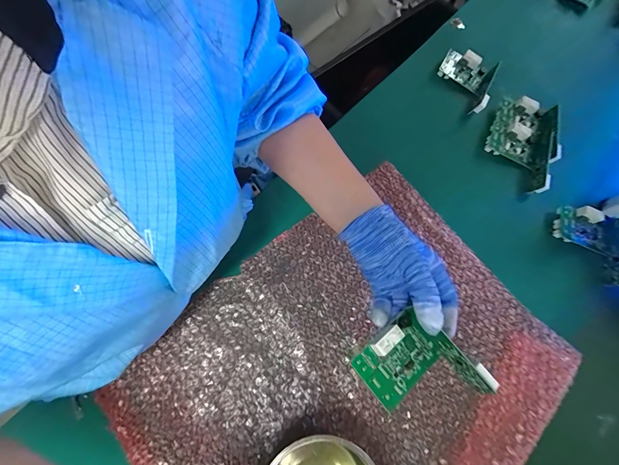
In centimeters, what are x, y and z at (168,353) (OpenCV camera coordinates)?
(-17.0, 14.7, 38.2)

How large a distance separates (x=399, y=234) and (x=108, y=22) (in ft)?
0.838

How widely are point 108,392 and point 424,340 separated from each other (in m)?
0.357

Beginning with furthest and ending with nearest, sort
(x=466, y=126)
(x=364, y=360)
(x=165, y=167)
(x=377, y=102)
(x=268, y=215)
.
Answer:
(x=377, y=102) > (x=466, y=126) > (x=268, y=215) > (x=364, y=360) > (x=165, y=167)

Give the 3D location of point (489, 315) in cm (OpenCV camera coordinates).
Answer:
(23.8, 11.0, 41.7)

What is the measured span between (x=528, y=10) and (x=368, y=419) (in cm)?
92.3

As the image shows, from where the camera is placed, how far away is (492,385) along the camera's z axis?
0.280 m

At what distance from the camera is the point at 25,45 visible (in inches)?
5.12

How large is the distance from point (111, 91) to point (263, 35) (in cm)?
15.8

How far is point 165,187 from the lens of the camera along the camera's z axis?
0.604 feet

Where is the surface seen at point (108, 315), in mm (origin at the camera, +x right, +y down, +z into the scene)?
(-134, 55, 210)

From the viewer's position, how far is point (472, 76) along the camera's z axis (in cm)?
53.6

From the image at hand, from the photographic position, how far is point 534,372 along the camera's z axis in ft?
1.248

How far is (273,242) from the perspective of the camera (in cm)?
43.4

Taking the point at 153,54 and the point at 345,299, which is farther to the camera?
the point at 345,299

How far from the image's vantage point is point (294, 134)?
35.3 centimetres

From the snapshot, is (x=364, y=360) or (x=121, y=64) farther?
(x=364, y=360)

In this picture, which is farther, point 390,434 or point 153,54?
point 390,434

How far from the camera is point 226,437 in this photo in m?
0.359

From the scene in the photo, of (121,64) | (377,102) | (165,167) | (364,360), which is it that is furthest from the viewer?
(377,102)

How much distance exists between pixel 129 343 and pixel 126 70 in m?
0.207

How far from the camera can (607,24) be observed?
22.95 inches

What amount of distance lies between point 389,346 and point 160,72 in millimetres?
271
